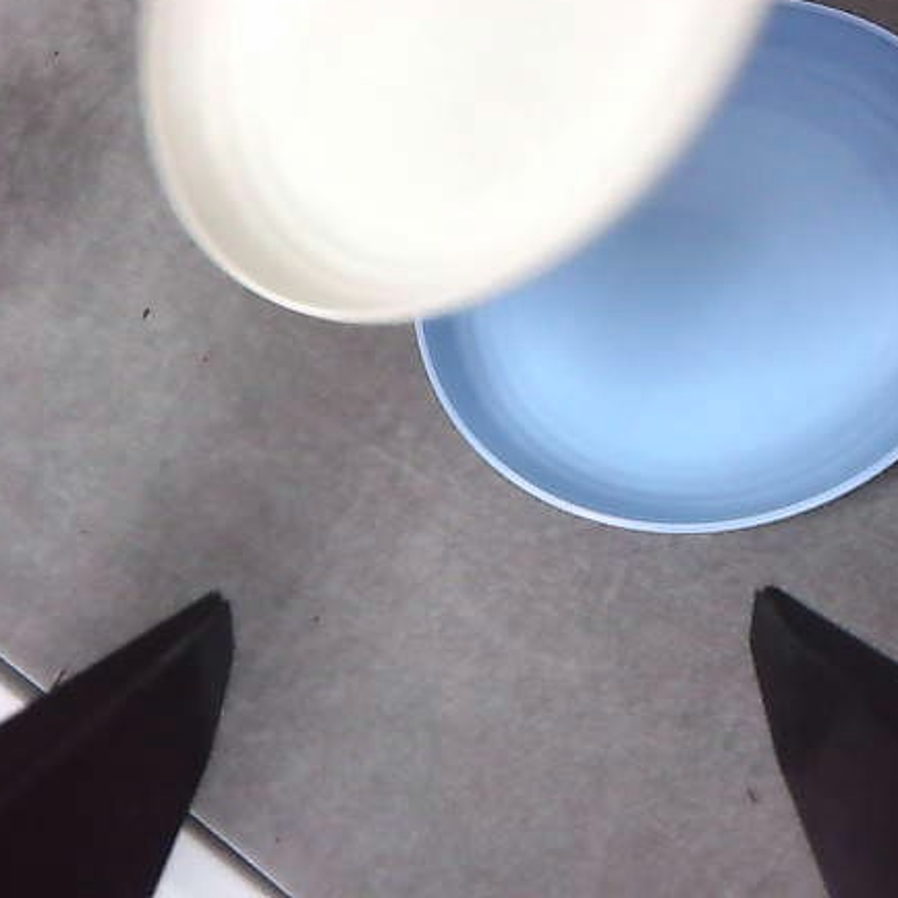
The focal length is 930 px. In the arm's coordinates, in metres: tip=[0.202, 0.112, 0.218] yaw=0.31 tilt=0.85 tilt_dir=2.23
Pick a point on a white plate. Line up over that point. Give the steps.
White plate: pixel (407, 98)
Spot straight below the gripper: (718, 731)
Gap right in the image ≈ -0.058 m
Gap up in the image ≈ 0.168 m
Image right, in the arm's axes = (cos(yaw), sin(yaw)) = (cos(0.31), sin(0.31)) = (0.952, 0.305)
Image up, in the arm's axes = (-sin(yaw), cos(yaw)) = (-0.305, 0.952)
Move = gap right · image right + gap up · image up = -0.058 · (0.952, 0.305) + 0.168 · (-0.305, 0.952) = (-0.106, 0.142) m
Goal = tip + move = (0.202, 0.112) + (-0.106, 0.142) = (0.096, 0.254) m
Length of the move = √((-0.106)² + 0.142²) = 0.177 m
Lined up already (within 0.02 m)? 0.177 ≥ 0.02, so no
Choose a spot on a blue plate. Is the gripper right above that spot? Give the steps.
Blue plate: pixel (787, 316)
Spot straight below the gripper: (718, 731)
Gap right in the image ≈ 0.037 m
Gap up in the image ≈ 0.134 m
Image right, in the arm's axes = (cos(yaw), sin(yaw)) = (cos(0.31), sin(0.31)) = (0.952, 0.305)
Image up, in the arm's axes = (-sin(yaw), cos(yaw)) = (-0.305, 0.952)
Move = gap right · image right + gap up · image up = 0.037 · (0.952, 0.305) + 0.134 · (-0.305, 0.952) = (-0.006, 0.139) m
Goal = tip + move = (0.202, 0.112) + (-0.006, 0.139) = (0.196, 0.251) m
Length of the move = √((-0.006)² + 0.139²) = 0.139 m
Lined up (within 0.02 m)? 0.139 ≥ 0.02, so no
